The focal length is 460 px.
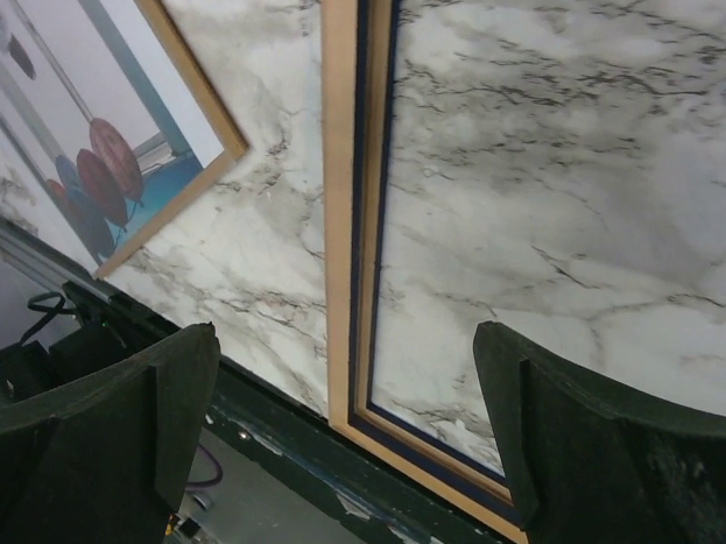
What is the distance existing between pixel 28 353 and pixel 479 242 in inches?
17.19

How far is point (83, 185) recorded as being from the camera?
37.4 centimetres

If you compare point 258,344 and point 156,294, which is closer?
point 258,344

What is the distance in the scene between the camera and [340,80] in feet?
0.547

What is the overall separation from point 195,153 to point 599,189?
0.211m

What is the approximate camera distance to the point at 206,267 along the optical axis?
0.331m

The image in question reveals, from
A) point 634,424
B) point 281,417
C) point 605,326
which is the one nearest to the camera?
point 634,424

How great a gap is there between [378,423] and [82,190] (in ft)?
1.005

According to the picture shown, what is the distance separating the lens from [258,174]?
0.813 feet

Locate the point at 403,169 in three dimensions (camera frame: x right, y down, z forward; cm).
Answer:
(1.7, -4.3, 19.4)

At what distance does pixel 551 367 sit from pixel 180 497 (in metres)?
0.098

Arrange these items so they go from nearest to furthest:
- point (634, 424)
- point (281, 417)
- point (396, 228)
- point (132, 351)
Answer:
point (634, 424), point (396, 228), point (281, 417), point (132, 351)

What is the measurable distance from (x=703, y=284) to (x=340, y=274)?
0.142 meters

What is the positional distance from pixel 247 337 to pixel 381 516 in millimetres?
182

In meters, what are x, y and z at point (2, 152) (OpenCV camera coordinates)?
(-0.347, -0.116, 0.436)

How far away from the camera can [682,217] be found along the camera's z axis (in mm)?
143

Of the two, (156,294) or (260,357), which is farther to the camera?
(156,294)

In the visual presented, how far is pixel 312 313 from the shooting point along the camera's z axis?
28.4 cm

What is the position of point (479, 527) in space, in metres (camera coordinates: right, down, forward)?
(0.078, 0.171, 0.304)

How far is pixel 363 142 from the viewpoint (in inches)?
7.24

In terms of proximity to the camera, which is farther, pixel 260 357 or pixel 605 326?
pixel 260 357

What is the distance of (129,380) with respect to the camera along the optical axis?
95mm

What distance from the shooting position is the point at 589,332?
18.2 cm
